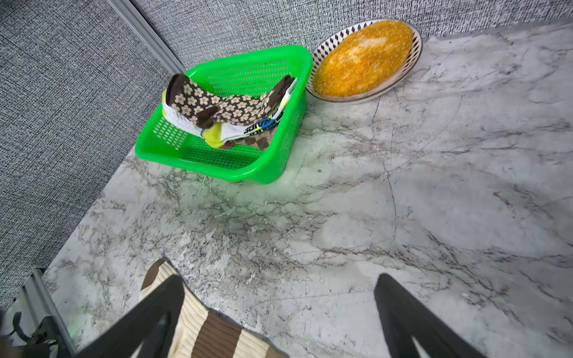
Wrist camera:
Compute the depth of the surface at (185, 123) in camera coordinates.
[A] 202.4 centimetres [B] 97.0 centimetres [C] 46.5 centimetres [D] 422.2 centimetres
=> C
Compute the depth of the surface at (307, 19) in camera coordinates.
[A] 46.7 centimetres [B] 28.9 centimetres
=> A
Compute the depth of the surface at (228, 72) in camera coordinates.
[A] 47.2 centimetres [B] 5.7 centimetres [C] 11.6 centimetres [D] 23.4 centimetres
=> A
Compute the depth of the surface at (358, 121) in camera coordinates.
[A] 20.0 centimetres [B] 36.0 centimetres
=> B
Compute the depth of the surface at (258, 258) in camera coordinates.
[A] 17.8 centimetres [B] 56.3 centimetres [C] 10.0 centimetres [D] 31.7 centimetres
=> D
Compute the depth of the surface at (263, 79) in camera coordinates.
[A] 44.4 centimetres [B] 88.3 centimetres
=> A
